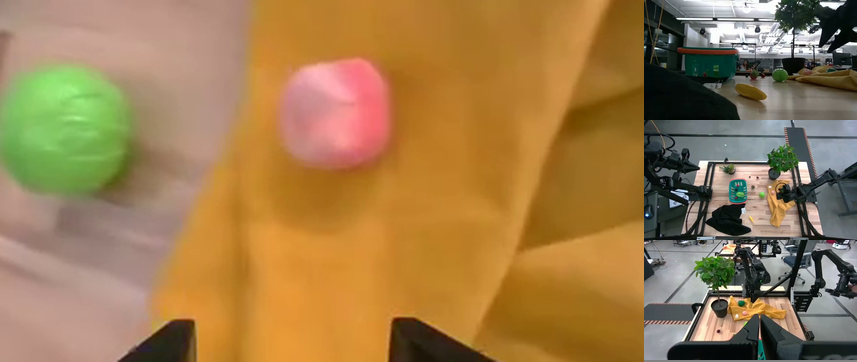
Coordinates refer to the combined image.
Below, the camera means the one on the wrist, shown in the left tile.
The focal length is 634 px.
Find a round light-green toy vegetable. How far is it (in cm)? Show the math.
Pixel: (65, 131)
Edge pixels: (63, 65), (63, 195)
Span in the image = 195 - 65 = 130 px
Real span ≈ 4.6 cm
Depth = focal length · real span / span in the image = 634 · 4.6 / 130 = 22.4 cm
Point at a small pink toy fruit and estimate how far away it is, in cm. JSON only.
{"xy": [337, 112], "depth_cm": 17.2}
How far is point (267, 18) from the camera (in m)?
0.208
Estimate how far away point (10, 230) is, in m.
0.274
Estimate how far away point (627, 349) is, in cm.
16.7
